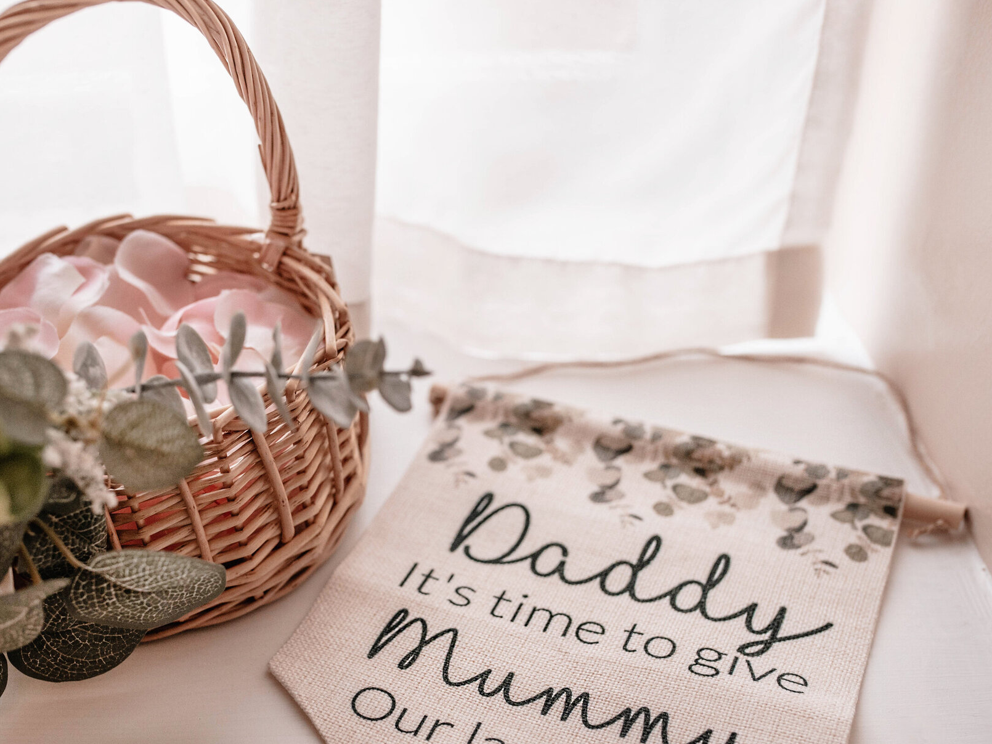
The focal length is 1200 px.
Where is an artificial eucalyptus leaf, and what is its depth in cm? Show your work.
Pixel: (141, 588)
Edges: (66, 595), (224, 579)
Span in pixels = √((224 − 66)² + (595 − 579)²) = 159 px
Real span ≈ 6.8 cm
Depth = focal length × real span / span in pixels = 1200 × 6.8 / 159 = 51.3 cm
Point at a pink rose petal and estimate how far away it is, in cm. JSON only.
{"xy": [0, 329], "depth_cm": 63.0}
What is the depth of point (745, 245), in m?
0.813
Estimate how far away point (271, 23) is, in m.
0.691
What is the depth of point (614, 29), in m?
0.732
